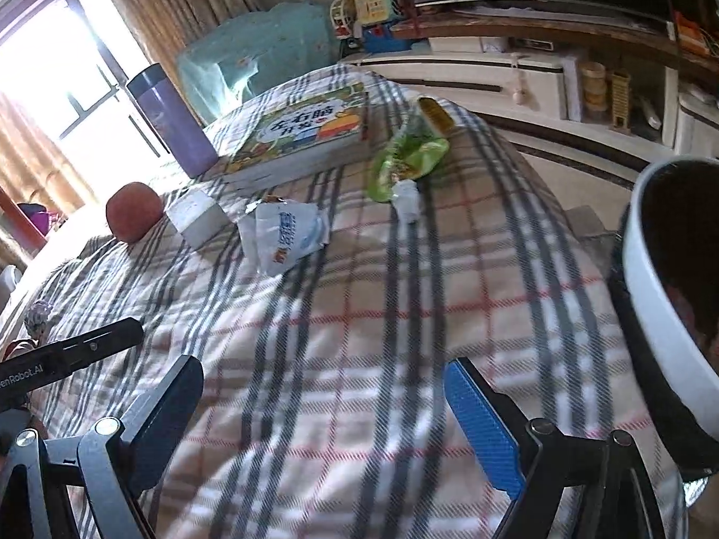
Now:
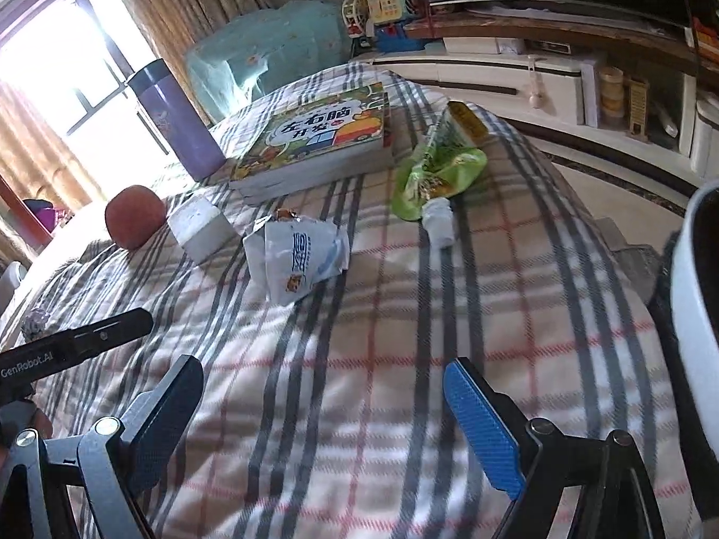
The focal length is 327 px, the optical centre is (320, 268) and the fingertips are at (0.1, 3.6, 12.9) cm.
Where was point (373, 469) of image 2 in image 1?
[350, 407]
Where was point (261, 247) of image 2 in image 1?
[252, 226]
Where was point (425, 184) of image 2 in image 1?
[395, 169]
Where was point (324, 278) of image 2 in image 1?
[308, 253]
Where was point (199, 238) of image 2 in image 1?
[196, 226]
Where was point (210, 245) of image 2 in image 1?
[206, 232]
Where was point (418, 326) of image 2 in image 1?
[387, 286]
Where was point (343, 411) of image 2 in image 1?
[323, 360]
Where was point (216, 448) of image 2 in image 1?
[212, 402]
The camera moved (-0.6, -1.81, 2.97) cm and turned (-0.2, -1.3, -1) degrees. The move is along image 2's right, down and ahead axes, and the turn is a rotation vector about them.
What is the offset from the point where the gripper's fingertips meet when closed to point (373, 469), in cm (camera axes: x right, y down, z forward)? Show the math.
Same point in image 1: (350, 407)
Lens distortion: too large to triangulate
Estimated depth: about 12.0 cm
Right of the camera: about 2.3 cm
Down from the camera: about 8.7 cm
From the fingertips = (right, down, depth) - fingertips = (2.3, 8.7, 12.0) - (0.1, 3.6, 12.9) = (2.2, 5.1, -0.9) cm
Is that point where the fingertips would close? no
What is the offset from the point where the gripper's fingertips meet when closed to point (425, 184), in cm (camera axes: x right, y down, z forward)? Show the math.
Same point in image 1: (395, 169)
Lens distortion: too large to triangulate
Estimated depth: about 19.5 cm
Right of the camera: about 6.7 cm
Down from the camera: about -5.3 cm
From the fingertips = (right, down, depth) - fingertips = (6.7, -5.3, 19.5) - (0.1, 3.6, 12.9) = (6.6, -8.9, 6.6) cm
Is that point where the fingertips would close? no
